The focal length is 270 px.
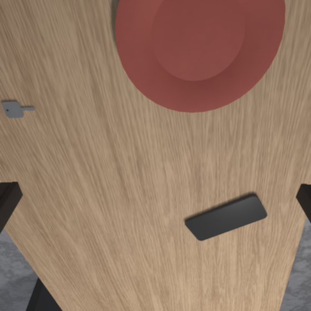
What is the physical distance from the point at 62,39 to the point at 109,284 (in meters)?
0.612

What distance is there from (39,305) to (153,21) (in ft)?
7.301

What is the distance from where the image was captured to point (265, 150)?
0.458 metres

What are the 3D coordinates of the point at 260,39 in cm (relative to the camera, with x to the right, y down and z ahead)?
(13.4, -14.7, 34.4)

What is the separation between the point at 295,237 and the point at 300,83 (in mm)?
365

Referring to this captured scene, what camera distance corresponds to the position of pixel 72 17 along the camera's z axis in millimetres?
340

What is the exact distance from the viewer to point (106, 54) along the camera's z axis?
0.366 m

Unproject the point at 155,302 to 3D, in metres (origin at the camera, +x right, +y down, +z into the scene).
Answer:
(0.001, 0.422, 0.775)

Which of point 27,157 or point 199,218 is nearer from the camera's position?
point 27,157

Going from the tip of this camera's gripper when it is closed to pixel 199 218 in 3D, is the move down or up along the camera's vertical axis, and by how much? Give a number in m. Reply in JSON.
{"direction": "down", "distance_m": 0.114}

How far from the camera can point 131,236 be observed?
1.957ft

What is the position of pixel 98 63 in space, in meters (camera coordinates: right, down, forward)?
(-0.079, -0.127, 0.373)

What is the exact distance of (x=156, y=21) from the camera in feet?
1.109

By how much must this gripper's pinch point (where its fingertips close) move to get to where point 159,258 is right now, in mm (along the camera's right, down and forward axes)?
(7, 232, 545)

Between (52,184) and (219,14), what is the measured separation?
0.395m

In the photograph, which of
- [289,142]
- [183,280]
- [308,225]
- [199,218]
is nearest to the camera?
[289,142]

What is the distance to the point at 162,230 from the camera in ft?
1.915

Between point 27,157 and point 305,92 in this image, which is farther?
point 27,157

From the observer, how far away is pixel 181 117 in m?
0.422

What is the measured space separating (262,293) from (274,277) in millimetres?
82

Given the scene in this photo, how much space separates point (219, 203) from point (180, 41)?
0.316 meters

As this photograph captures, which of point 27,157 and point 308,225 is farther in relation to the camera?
point 308,225

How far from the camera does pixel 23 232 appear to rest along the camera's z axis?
0.591 m

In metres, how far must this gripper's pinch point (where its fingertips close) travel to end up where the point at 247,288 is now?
0.755

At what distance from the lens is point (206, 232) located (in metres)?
0.575

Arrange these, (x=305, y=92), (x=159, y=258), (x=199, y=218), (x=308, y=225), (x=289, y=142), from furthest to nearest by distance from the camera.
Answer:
1. (x=308, y=225)
2. (x=159, y=258)
3. (x=199, y=218)
4. (x=289, y=142)
5. (x=305, y=92)

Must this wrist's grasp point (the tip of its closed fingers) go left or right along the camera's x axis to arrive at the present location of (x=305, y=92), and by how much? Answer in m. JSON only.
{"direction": "right", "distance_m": 0.219}
